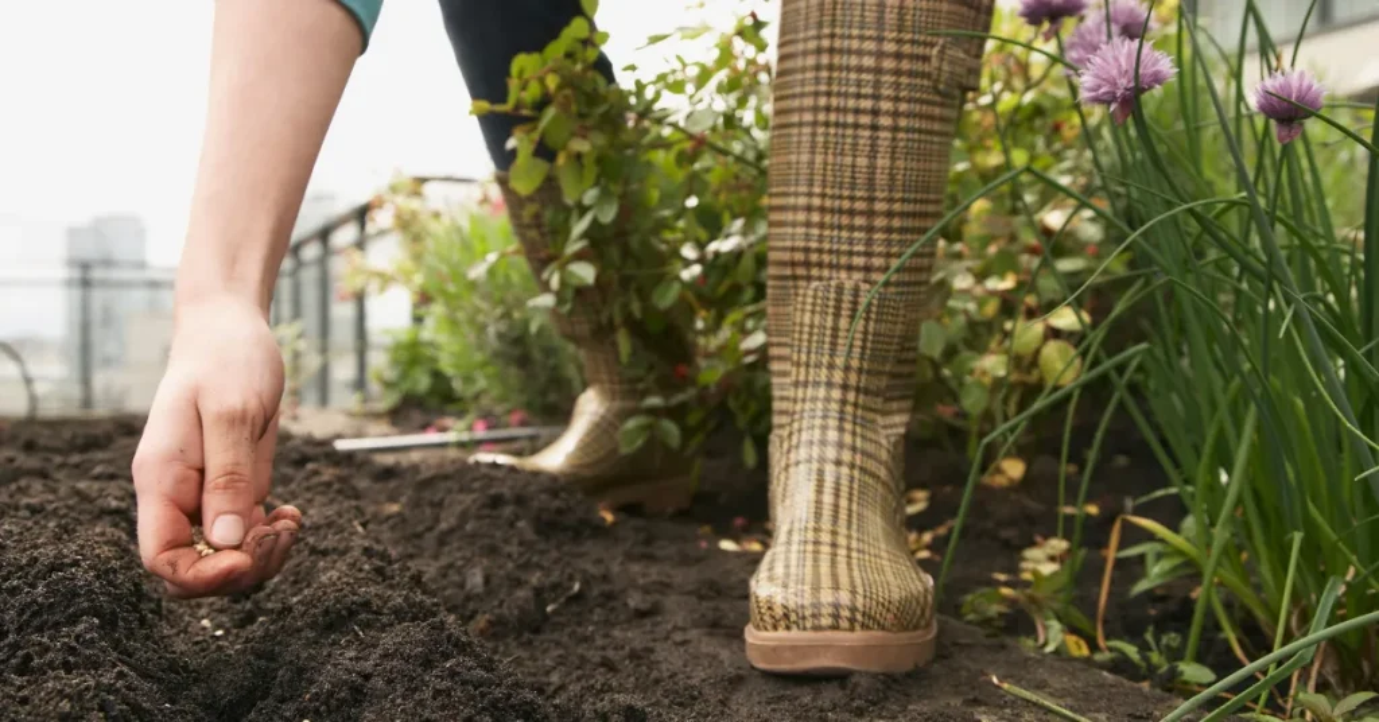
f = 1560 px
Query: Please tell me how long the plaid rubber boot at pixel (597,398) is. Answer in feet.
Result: 1.1 feet
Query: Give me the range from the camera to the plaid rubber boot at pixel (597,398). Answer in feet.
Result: 5.0 feet
